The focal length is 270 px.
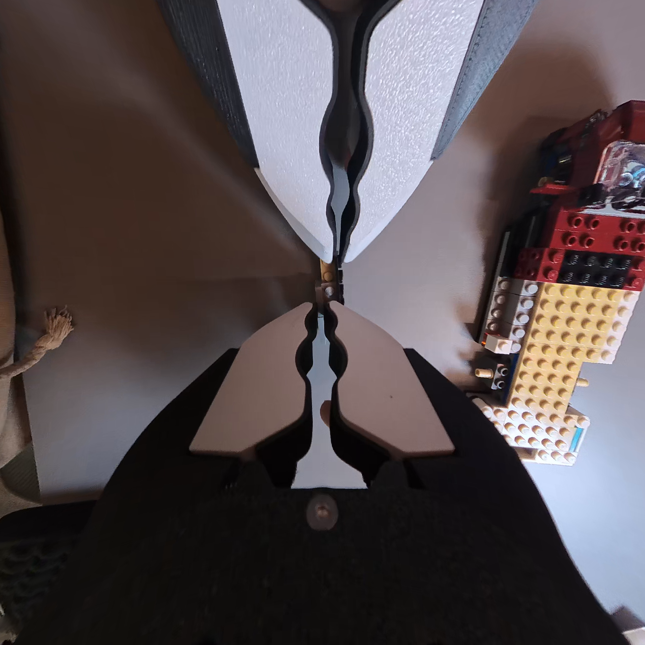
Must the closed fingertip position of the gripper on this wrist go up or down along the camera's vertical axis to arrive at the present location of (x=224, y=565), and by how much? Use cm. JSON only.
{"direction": "down", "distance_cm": 4.7}

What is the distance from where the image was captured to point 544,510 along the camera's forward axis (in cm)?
5.3

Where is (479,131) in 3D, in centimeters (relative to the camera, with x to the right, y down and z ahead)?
(8.0, -9.8, 13.8)

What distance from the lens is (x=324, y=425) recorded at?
0.599ft

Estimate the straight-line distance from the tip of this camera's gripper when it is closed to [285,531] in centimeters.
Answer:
10.7

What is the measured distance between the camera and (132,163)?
0.145 metres

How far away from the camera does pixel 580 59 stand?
130 mm

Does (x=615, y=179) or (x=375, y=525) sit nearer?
(x=375, y=525)

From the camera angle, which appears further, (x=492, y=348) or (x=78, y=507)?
(x=78, y=507)

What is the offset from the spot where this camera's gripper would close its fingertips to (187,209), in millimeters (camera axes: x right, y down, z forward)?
(-74, -54, 6)

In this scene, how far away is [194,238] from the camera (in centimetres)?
15.4

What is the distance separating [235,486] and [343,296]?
10.6cm

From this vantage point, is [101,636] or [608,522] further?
[608,522]

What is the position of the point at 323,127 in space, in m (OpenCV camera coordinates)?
(0.000, -0.063, 0.087)

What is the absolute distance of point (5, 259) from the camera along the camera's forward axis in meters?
0.144

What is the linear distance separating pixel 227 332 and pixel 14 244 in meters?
0.130

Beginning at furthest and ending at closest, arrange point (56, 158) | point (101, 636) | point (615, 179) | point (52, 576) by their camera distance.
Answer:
point (52, 576) > point (56, 158) > point (615, 179) > point (101, 636)

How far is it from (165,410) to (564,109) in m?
0.218

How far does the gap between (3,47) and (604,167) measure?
27.8 cm

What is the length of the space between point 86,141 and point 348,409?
19.0cm

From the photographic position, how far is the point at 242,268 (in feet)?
0.518

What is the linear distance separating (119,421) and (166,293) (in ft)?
0.321

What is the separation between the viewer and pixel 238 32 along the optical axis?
67 millimetres

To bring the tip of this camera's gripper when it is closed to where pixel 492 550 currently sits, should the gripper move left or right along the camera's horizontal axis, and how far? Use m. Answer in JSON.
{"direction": "right", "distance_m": 0.028}

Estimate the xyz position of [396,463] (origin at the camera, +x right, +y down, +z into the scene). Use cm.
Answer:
(1.7, 3.2, 6.1)

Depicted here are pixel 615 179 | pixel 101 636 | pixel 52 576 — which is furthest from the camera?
pixel 52 576

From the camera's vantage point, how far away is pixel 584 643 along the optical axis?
3.6 centimetres
